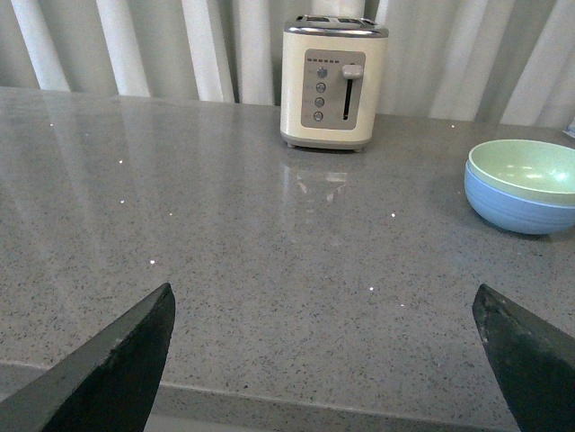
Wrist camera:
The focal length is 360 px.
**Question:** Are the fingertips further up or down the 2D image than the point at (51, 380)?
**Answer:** In the 2D image, the fingertips appear further up.

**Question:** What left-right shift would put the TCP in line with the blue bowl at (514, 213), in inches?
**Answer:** Roughly 8.8 inches to the right for the blue bowl at (514, 213).

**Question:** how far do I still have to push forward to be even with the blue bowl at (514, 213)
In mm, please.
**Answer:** Around 240 millimetres to go.

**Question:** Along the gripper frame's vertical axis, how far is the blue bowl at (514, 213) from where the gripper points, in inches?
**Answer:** For the arm to point straight at the blue bowl at (514, 213), its up/down shift in the gripper's own frame is 4.1 inches down.

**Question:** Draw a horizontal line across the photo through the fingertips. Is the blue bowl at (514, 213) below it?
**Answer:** No.

